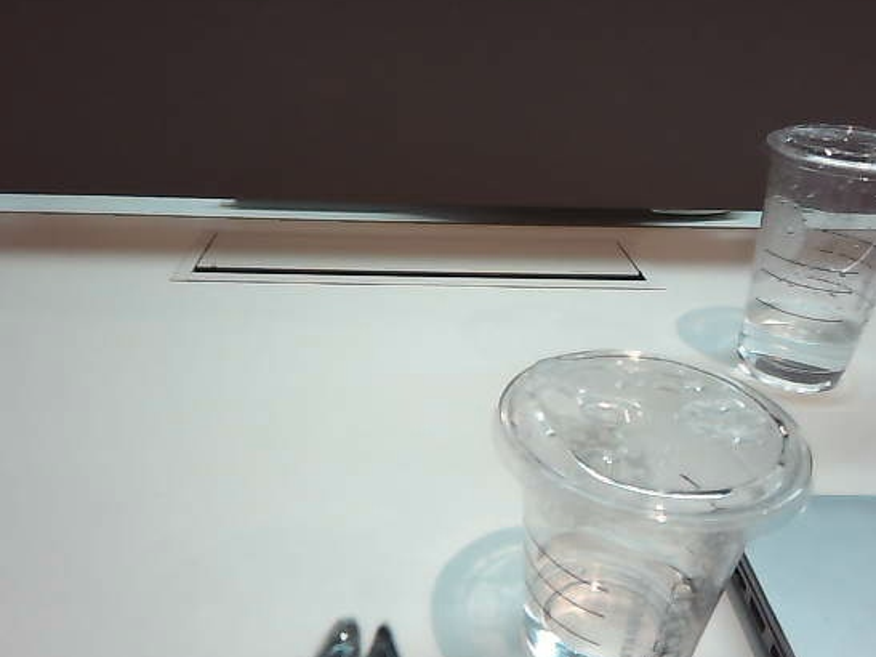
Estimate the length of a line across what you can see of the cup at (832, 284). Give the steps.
Actual size ≈ 16.3 cm
Endpoints: (818, 389), (855, 126)
Size in pixels = √((855 − 818)² + (389 − 126)²) = 266 px
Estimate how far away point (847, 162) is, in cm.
39.5
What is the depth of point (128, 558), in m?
0.32
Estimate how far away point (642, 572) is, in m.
0.22
